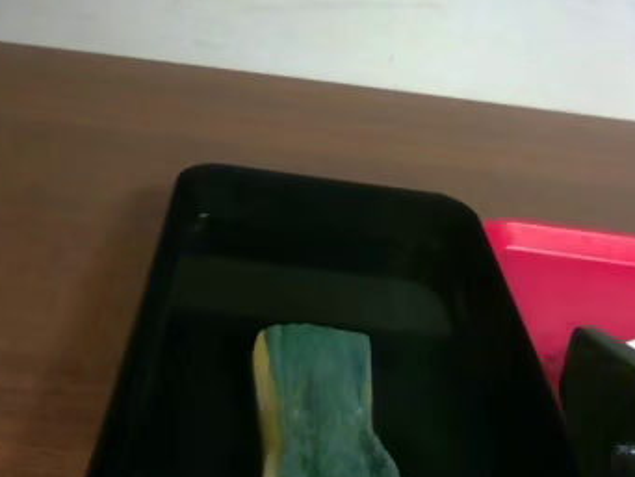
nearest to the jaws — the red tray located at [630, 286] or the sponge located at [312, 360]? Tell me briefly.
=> closer: the sponge
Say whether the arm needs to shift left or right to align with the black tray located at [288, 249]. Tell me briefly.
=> Easy: right.
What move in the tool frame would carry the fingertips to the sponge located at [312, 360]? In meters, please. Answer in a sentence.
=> It's 0.019m right, 0.132m down and 0.131m forward.
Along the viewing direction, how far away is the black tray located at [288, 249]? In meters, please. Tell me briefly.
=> Roughly 0.381m from the viewpoint.
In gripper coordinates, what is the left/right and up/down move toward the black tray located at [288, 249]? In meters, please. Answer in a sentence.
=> It's 0.011m right and 0.151m down.
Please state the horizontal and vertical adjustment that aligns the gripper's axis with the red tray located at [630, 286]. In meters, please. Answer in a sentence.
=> Move 0.239m right and 0.184m down.
